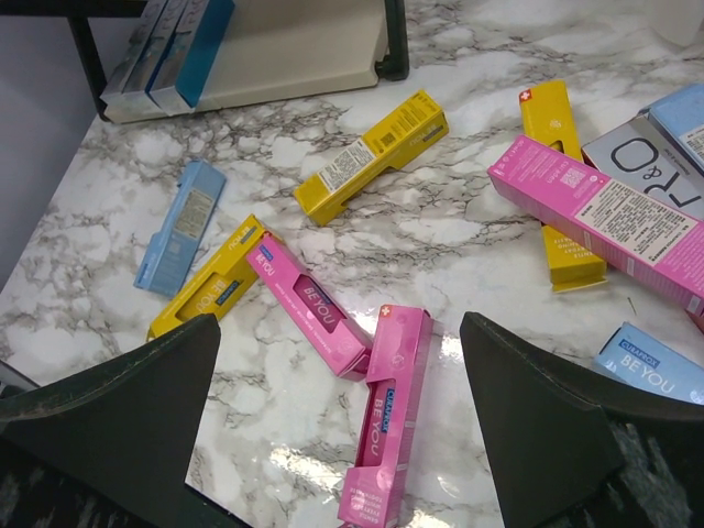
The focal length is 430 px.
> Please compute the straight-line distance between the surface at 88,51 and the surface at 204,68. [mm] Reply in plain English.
The surface at 88,51 and the surface at 204,68 sit about 228 mm from each other.
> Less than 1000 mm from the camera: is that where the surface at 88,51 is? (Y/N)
Y
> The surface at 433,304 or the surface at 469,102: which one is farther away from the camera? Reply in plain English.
In terms of distance to the camera, between the surface at 433,304 and the surface at 469,102 the larger belongs to the surface at 469,102.
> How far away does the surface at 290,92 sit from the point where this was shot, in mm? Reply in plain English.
From where the picture was taken, the surface at 290,92 is about 519 mm away.
